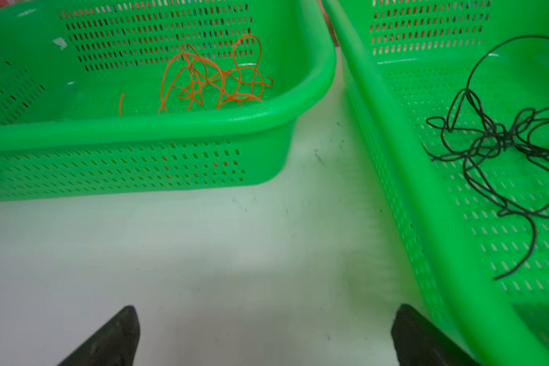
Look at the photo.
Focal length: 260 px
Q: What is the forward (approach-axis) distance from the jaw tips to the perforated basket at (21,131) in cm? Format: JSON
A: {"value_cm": 7.9}
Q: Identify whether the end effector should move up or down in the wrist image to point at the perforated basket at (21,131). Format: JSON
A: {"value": "up"}
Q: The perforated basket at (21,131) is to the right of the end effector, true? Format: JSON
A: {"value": false}
